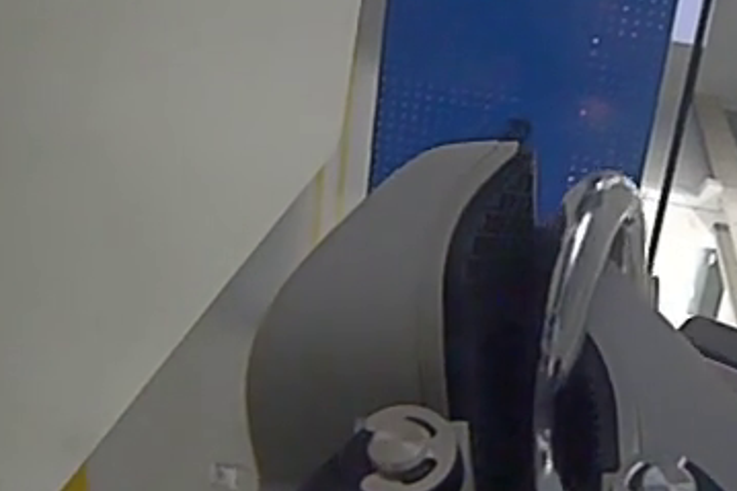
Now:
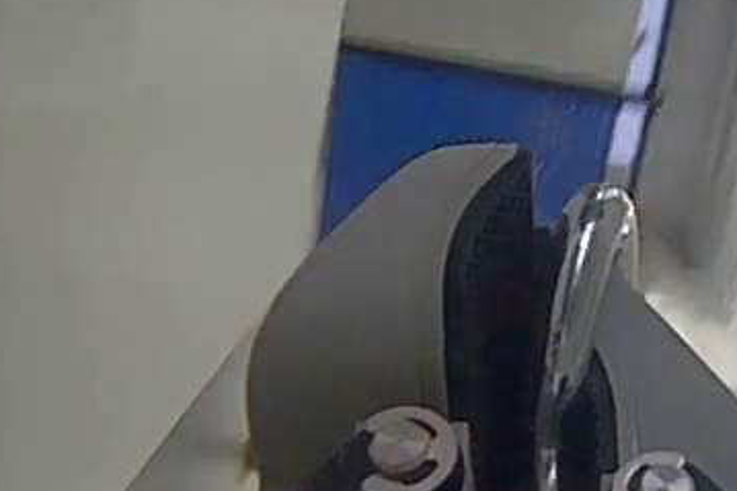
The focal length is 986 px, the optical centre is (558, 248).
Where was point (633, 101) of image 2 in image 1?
out of view
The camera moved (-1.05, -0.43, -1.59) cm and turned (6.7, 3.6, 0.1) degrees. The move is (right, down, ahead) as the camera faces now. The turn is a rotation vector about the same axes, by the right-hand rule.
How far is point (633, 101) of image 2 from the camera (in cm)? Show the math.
In image 1: out of view, so can't triangulate
Depth ≈ 296.1 cm
